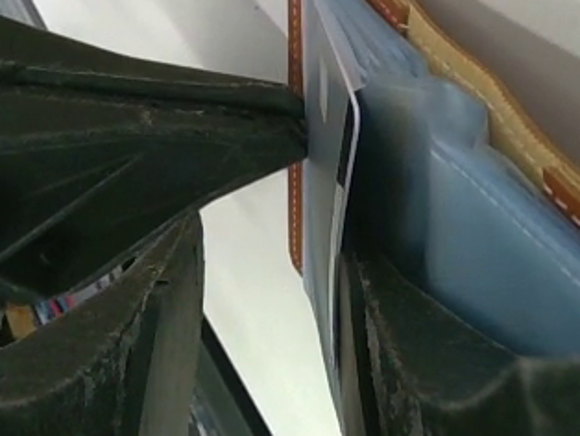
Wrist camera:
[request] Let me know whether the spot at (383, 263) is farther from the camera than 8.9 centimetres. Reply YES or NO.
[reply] YES.
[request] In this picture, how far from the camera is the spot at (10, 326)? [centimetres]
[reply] ~19.0 centimetres.
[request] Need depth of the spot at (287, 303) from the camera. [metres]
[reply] ~0.242 metres.
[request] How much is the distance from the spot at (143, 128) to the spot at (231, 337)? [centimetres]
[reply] ~17.1 centimetres.
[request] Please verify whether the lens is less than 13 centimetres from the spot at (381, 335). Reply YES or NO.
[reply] YES.
